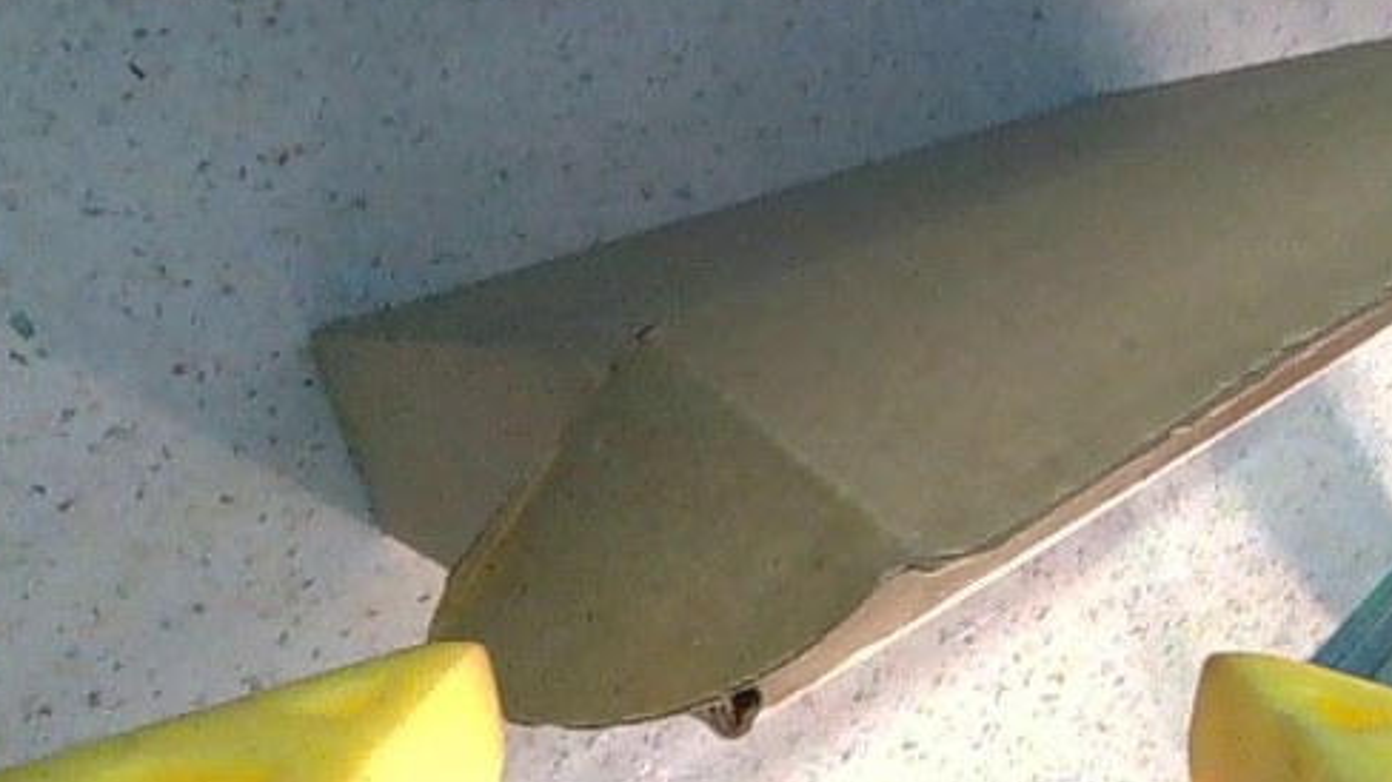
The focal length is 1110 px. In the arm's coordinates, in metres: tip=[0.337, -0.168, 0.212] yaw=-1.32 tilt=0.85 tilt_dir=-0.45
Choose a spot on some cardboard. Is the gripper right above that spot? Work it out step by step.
Cardboard: at (703, 452)
Spot straight below the gripper: (684, 658)
Offset right in the image ≈ 0.006 m
Offset up in the image ≈ 0.022 m
Image right, in the arm's axes = (cos(yaw), sin(yaw)) = (cos(-1.32), sin(-1.32)) = (0.248, -0.969)
Image up, in the arm's axes = (-sin(yaw), cos(yaw)) = (0.969, 0.248)
Move = offset right · image right + offset up · image up = 0.006 · (0.248, -0.969) + 0.022 · (0.969, 0.248) = (0.023, 0.000) m
Target = tip + move = (0.337, -0.168) + (0.023, 0.000) = (0.360, -0.168) m
Distance to move = √(0.023² + 0.000²) = 0.023 m
Lined up (within 0.02 m)? 0.023 ≥ 0.02, so no
